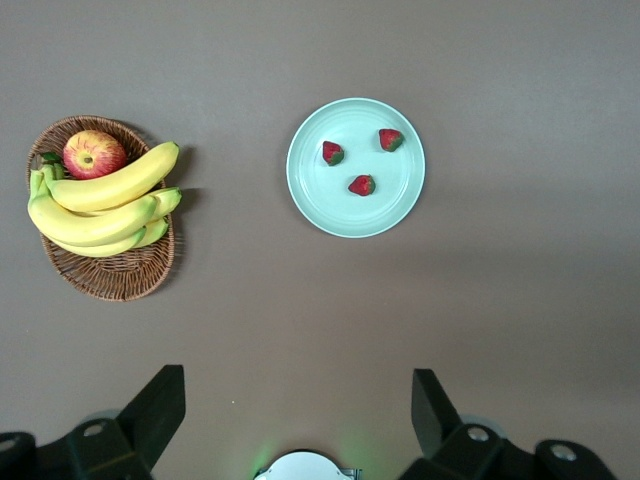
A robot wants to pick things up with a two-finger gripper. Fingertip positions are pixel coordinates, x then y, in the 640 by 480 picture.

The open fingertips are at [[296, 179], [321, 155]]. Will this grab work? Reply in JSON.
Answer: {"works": false, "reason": "finger_hits_object"}

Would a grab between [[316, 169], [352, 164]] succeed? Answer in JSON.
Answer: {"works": false, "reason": "slips"}

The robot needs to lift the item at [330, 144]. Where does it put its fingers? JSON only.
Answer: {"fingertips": [[315, 153], [351, 150]]}

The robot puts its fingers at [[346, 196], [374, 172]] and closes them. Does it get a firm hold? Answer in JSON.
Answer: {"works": true}

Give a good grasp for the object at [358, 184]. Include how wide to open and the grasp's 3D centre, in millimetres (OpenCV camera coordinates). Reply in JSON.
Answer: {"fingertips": [[360, 200], [363, 168]], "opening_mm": 48, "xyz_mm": [58, -89, 580]}

